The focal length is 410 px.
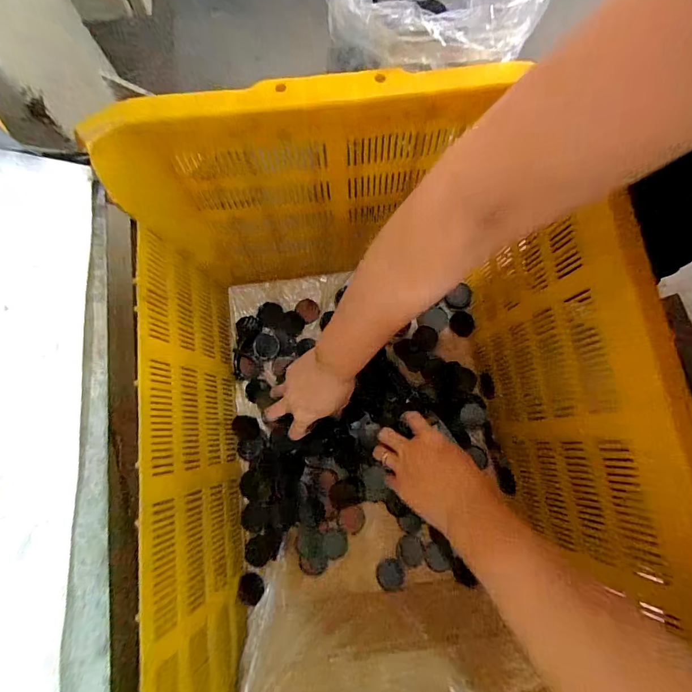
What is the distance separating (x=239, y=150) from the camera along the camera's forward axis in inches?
15.02

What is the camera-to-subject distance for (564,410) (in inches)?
14.98

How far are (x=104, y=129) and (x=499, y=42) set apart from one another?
1.110 feet

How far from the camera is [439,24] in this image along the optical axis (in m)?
0.318

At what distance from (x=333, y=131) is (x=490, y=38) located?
153 millimetres

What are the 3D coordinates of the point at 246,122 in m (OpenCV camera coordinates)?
(-0.085, -0.191, 0.349)

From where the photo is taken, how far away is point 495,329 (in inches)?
19.48

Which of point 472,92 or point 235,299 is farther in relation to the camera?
point 235,299

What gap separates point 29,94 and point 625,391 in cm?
60.3

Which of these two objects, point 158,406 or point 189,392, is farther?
point 189,392

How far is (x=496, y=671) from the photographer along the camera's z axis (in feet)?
1.350

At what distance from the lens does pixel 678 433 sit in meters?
0.275

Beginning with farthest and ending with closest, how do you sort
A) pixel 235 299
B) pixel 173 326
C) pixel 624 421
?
1. pixel 235 299
2. pixel 173 326
3. pixel 624 421

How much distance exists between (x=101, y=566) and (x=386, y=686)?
12.17 inches

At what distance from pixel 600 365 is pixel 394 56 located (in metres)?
0.314

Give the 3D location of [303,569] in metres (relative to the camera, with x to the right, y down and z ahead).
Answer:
(-0.051, 0.269, 0.492)

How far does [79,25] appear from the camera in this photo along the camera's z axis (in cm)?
50.9

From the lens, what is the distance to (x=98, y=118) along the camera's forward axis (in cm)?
33.6

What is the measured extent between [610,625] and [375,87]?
1.394 feet

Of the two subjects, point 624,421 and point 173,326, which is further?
point 173,326

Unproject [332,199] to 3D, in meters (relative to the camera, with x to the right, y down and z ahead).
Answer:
(-0.015, -0.167, 0.463)

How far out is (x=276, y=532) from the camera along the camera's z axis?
50.8cm

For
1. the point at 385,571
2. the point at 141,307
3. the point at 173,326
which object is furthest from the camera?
the point at 385,571
